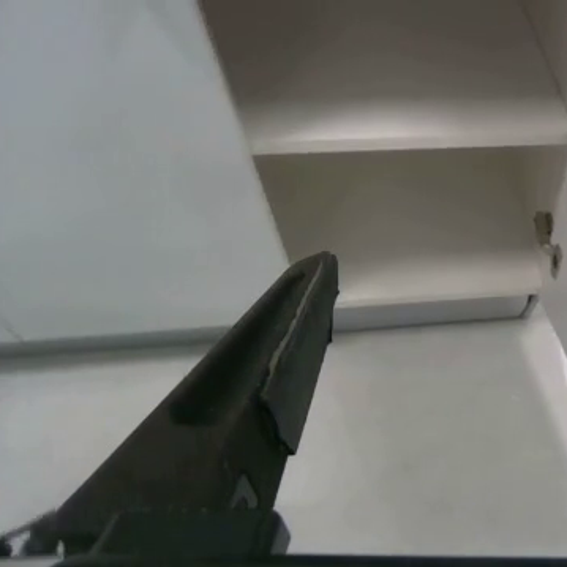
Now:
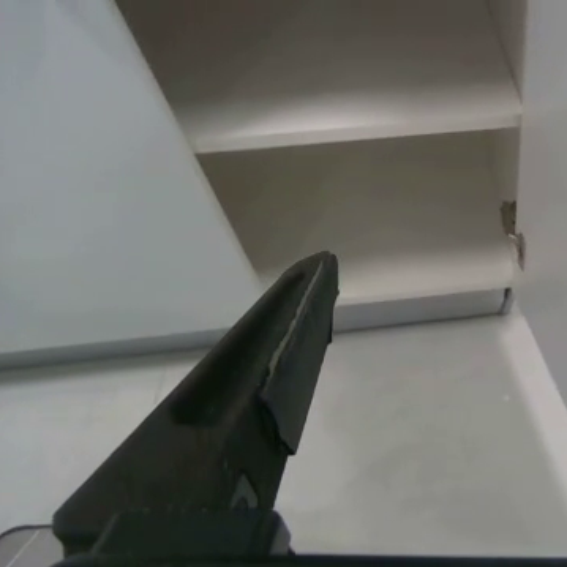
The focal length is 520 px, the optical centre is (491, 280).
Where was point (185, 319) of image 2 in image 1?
[212, 313]
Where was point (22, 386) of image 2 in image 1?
[37, 373]
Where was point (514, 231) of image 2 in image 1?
[549, 241]
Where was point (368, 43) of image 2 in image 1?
[416, 52]
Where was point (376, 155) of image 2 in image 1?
[401, 157]
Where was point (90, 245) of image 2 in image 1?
[130, 238]
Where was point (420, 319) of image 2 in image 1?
[443, 322]
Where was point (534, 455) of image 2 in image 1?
[556, 458]
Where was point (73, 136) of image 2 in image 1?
[134, 132]
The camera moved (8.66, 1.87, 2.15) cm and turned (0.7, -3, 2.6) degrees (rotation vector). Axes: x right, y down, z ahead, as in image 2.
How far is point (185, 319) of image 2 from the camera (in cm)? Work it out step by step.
In image 1: (212, 313)
Lens distortion: small
Corrected for the turn = (212, 313) rotated by (-0.7, 3, -2.6) degrees = (248, 330)
Disparity in x = 248 − 185 = 63 px
Pixels from centre = 248 − 491 = -243 px
Depth = (focal length × move right − pixels from centre × move ahead) ÷ disparity = (520 × 8.66 − (-243) × 2.15) ÷ 63 = (4503.2 − (-522.45)) ÷ 63 = 5025.65 ÷ 63 = 79.8 cm
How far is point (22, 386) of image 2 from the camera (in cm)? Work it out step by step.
In image 1: (37, 373)
Lens distortion: small
Corrected for the turn = (37, 373) rotated by (-0.7, 3, -2.6) degrees = (86, 395)
Disparity in x = 86 − 22 = 64 px
Pixels from centre = 86 − 491 = -405 px
Depth = (focal length × move right − pixels from centre × move ahead) ÷ disparity = (520 × 8.66 − (-405) × 2.15) ÷ 64 = (4503.2 − (-870.75)) ÷ 64 = 5373.95 ÷ 64 = 84.0 cm
